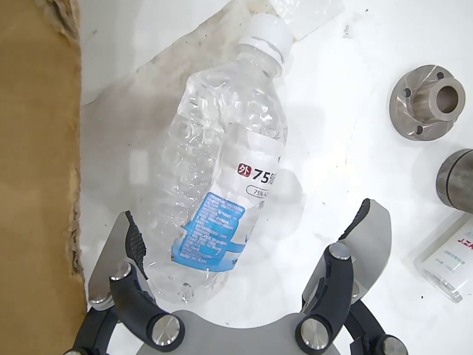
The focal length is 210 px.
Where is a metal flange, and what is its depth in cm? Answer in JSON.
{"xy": [429, 105], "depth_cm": 13.3}
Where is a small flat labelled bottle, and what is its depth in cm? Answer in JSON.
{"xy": [466, 251], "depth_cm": 15.2}
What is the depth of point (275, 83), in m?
0.15
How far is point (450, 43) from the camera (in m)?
0.14
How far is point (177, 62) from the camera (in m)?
0.15
